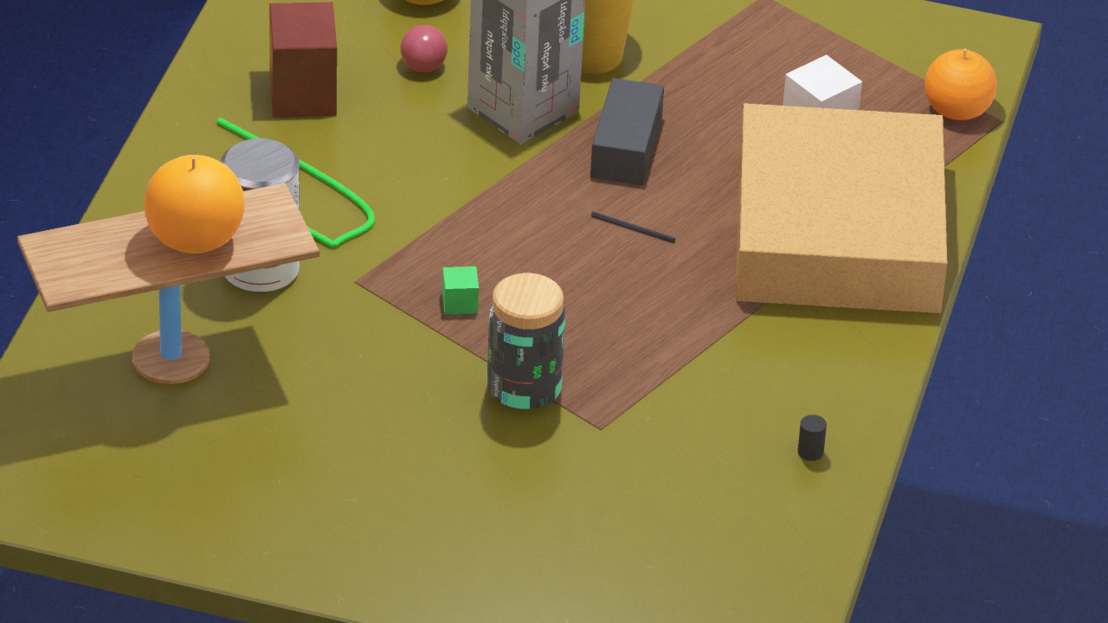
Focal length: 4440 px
The distance from the camera to the box seen at (627, 131) comes out to 3.90 metres.
distance from pixel (68, 246) to the ball seen at (423, 48) is roughly 0.50 metres
Going straight from pixel (782, 238) to the box seen at (627, 131) covers 0.21 metres.
